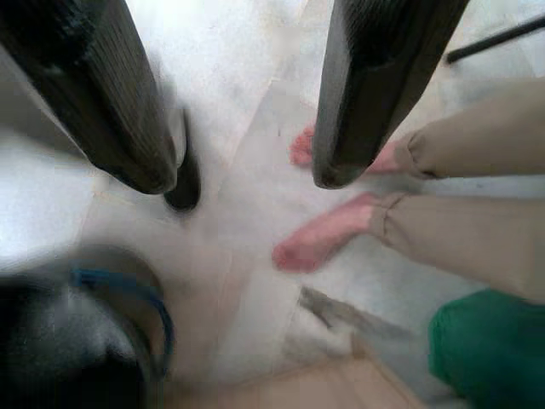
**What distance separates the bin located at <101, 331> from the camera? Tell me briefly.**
23.2 inches.

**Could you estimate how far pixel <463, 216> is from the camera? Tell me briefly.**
17.6 inches or so.

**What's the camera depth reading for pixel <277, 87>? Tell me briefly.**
Close to 26.2 inches.

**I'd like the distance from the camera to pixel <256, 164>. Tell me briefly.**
Around 26.1 inches.

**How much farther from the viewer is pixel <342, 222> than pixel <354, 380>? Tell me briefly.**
Roughly 3.4 inches farther from the camera.

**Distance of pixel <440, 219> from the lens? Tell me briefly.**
Depth: 18.8 inches.

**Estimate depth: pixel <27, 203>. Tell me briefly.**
Around 23.0 inches.

